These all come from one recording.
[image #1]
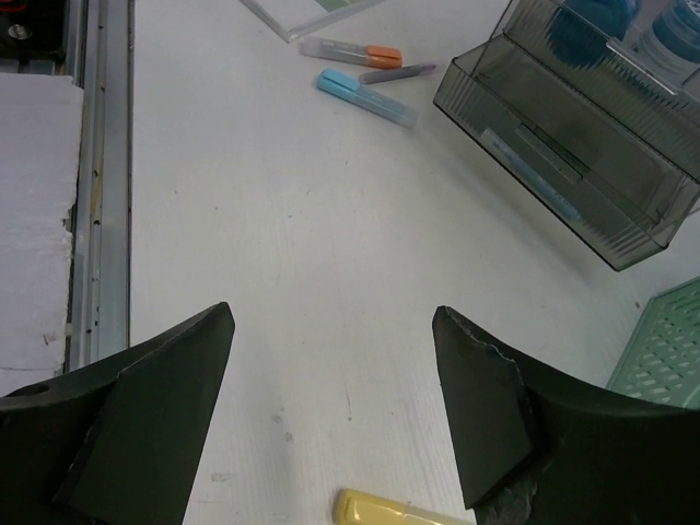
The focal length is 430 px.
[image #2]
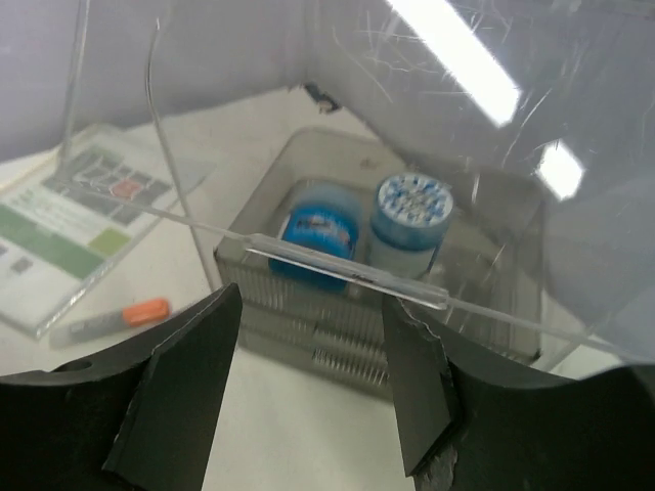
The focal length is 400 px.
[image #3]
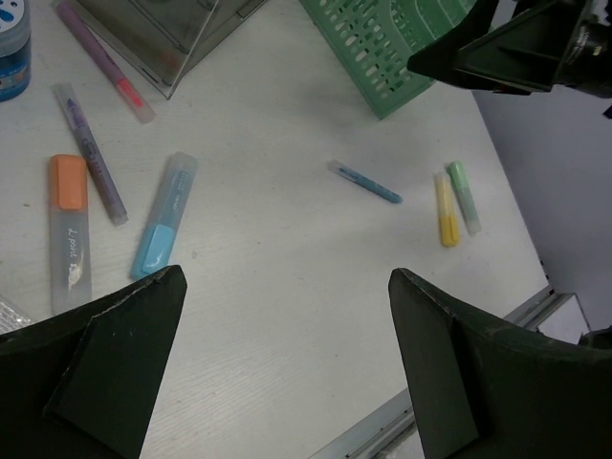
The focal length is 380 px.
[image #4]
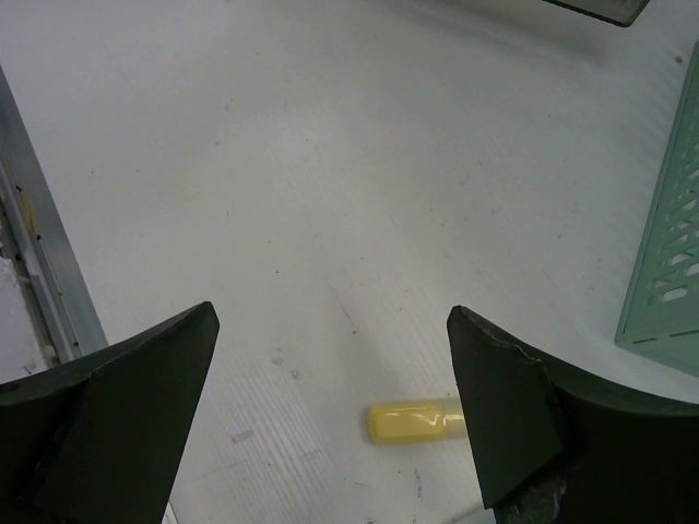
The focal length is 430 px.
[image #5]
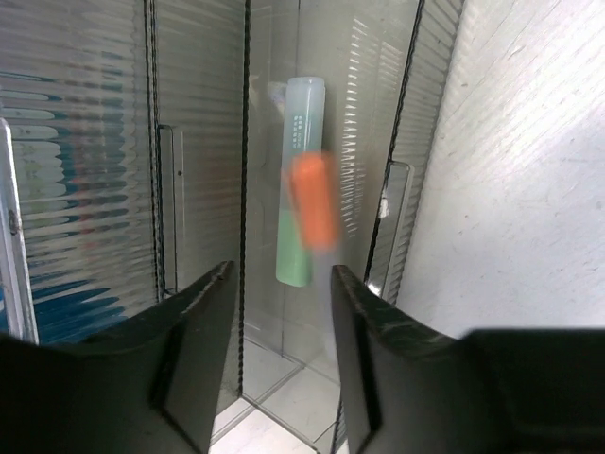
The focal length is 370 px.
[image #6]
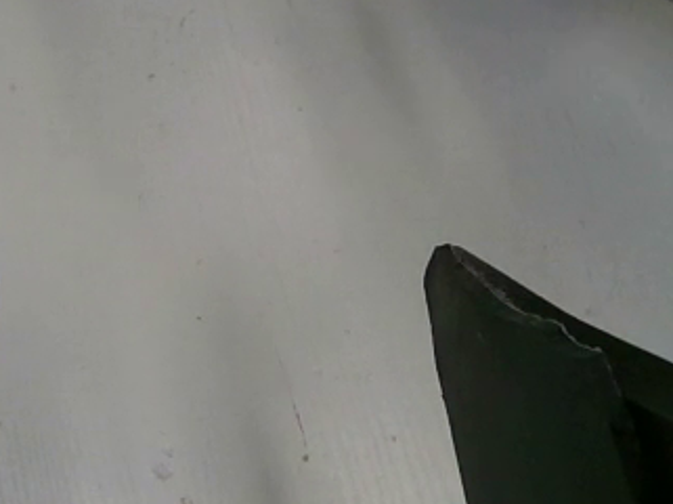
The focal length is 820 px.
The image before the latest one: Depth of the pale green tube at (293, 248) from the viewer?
21.7 centimetres

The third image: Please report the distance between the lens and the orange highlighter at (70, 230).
26.8 centimetres

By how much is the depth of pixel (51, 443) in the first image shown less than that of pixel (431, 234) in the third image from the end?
24.4 centimetres

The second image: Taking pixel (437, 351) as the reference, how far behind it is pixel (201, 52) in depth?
58.4 centimetres

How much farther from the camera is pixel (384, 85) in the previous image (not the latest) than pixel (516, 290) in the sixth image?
6.9 centimetres

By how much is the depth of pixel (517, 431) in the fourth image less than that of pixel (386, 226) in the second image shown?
21.7 centimetres

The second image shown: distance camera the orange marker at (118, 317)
43.1 centimetres

